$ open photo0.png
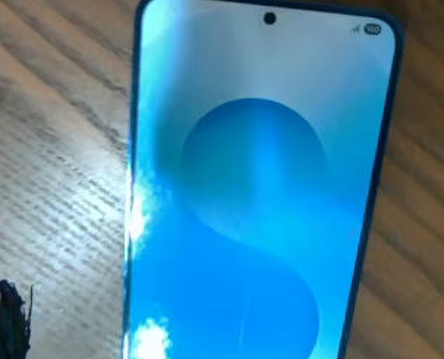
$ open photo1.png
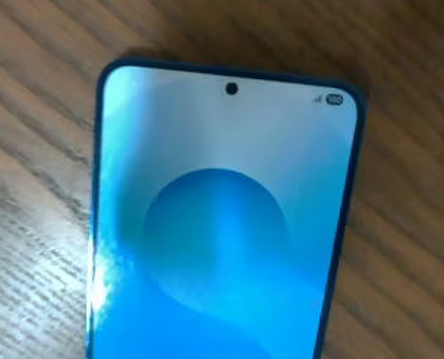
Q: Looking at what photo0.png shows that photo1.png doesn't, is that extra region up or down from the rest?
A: down
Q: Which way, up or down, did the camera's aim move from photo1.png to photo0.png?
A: down
